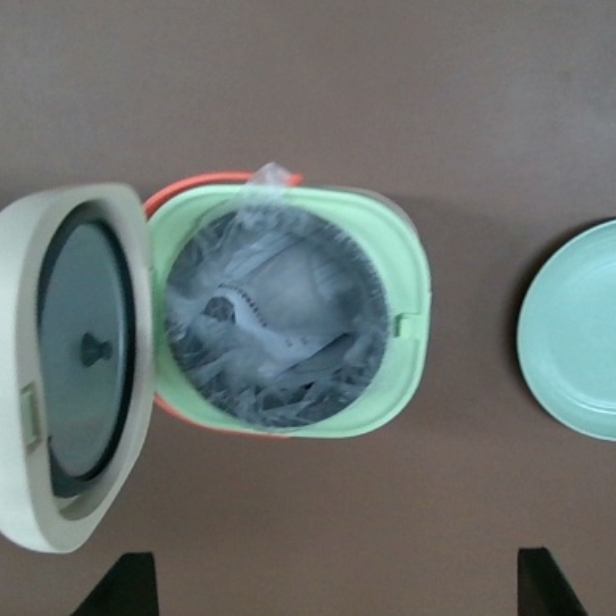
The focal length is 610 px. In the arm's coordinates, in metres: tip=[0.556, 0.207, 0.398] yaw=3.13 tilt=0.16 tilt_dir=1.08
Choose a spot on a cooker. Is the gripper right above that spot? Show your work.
Cooker: pixel (402, 284)
Spot straight below the gripper: (393, 323)
Offset right in the image ~ 0.006 m
Offset up in the image ~ 0.021 m
Image right, in the arm's axes = (cos(yaw), sin(yaw)) = (cos(3.13), sin(3.13)) = (-1.000, 0.012)
Image up, in the arm's axes = (-sin(yaw), cos(yaw)) = (-0.012, -1.000)
Move = offset right * image right + offset up * image up = 0.006 * (-1.000, 0.012) + 0.021 * (-0.012, -1.000) = (-0.006, -0.021) m
Target = tip + move = (0.556, 0.207) + (-0.006, -0.021) = (0.550, 0.186) m
Distance to move = sqrt((-0.006)**2 + (-0.021)**2) = 0.022 m
Lined up (within 0.02 m)? 0.022 >= 0.02, so no
